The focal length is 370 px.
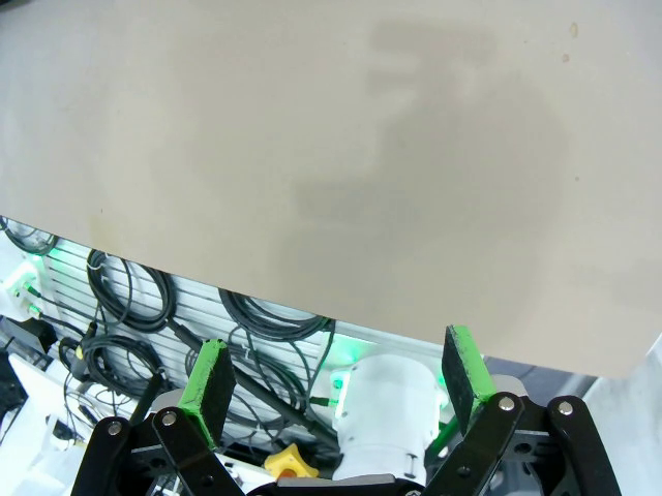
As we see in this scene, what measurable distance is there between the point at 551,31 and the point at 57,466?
45.33 inches

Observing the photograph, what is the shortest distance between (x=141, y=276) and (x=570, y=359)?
60.7 centimetres

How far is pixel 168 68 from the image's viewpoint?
250mm

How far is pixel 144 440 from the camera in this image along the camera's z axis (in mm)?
85

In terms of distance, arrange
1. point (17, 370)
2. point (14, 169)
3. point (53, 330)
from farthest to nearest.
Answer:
point (17, 370) > point (53, 330) > point (14, 169)

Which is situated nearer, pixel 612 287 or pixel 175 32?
pixel 175 32

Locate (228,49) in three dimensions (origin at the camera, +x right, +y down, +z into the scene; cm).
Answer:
(-7.6, -15.2, 23.6)

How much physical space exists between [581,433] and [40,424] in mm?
1299

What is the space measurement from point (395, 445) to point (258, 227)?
12.09 inches

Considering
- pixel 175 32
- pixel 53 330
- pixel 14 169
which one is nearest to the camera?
pixel 175 32

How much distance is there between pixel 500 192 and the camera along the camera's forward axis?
0.824 feet

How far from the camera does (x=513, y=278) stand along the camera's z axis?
0.924 feet

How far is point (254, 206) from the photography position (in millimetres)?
296

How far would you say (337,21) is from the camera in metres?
0.215

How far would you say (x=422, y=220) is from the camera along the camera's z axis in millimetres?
274

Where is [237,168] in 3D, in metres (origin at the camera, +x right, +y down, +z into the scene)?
(-0.074, -0.070, 0.283)

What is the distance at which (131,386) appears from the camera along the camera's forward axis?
725 millimetres

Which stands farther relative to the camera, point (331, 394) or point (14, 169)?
point (331, 394)

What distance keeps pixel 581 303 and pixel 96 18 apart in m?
0.497

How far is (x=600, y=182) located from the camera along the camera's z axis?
0.745ft

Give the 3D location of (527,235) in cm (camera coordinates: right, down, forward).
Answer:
(14.9, -1.8, 26.1)

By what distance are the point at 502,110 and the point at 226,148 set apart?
0.205m

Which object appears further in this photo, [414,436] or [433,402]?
[433,402]
